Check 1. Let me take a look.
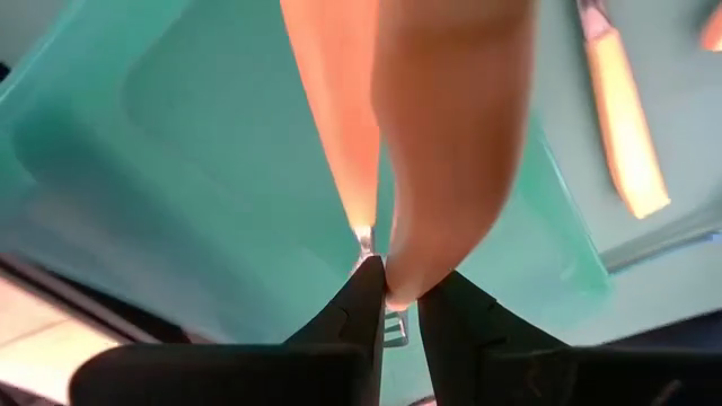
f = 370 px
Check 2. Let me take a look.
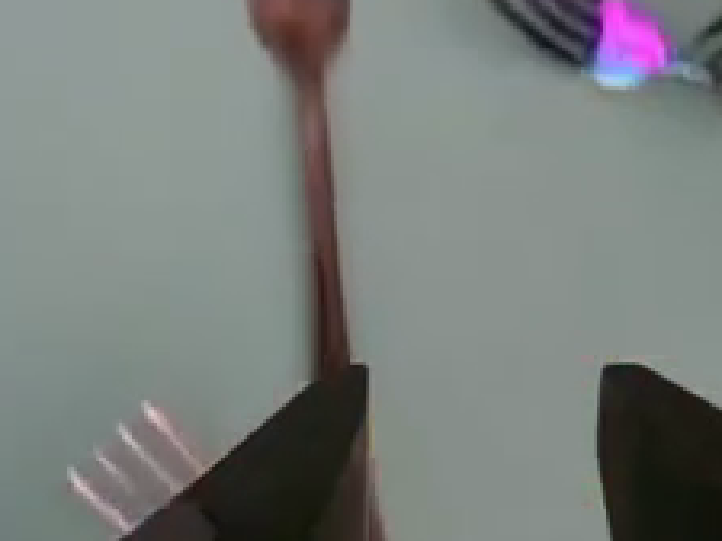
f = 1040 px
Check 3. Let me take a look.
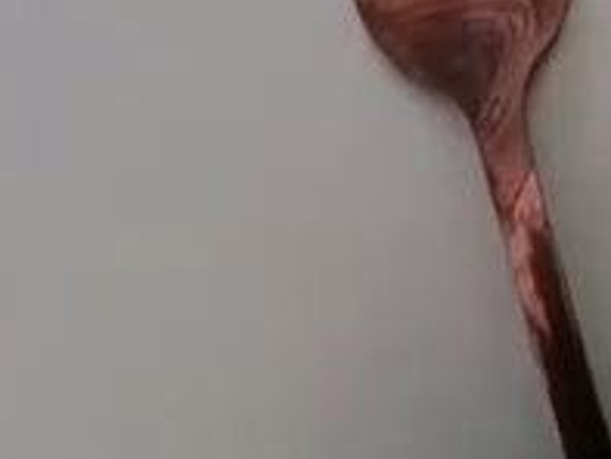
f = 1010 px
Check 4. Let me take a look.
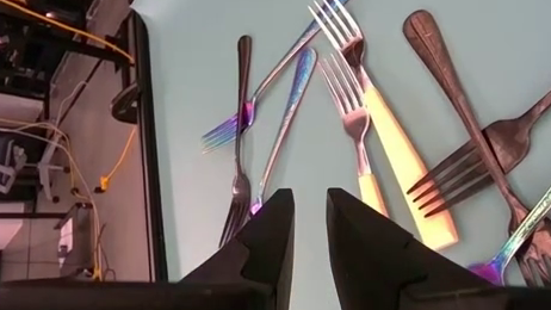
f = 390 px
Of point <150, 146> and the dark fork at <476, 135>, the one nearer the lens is the dark fork at <476, 135>.
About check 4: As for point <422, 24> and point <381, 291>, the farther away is point <422, 24>.
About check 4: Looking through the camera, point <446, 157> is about 8.9 inches away.
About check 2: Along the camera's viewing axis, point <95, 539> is 9.3 inches out.
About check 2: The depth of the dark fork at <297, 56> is 9.8 inches.
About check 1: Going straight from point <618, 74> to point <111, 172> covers 9.0 inches.
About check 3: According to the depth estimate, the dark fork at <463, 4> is 4.3 inches from the camera.
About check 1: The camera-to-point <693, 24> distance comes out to 6.1 inches.
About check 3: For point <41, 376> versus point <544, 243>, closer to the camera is point <544, 243>.
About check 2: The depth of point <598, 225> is 10.8 inches.
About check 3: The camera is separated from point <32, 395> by 5.1 inches.
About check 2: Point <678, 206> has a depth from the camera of 11.1 inches.
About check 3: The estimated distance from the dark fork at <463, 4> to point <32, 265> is 2.4 inches.
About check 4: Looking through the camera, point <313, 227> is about 11.6 inches away.
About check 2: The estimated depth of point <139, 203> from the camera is 9.5 inches.
